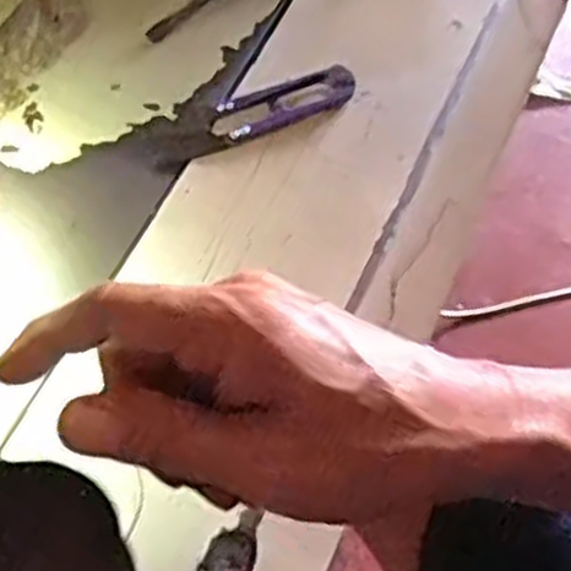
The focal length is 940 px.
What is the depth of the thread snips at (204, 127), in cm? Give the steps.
Edges: (145, 155), (355, 80)
Physical span ≈ 10.3 cm
Apparent span = √((355 - 145)² + (155 - 80)²) = 223 px
Distance from the camera = focal length × physical span / apparent span = 940 × 10.3 / 223 = 43.4 cm
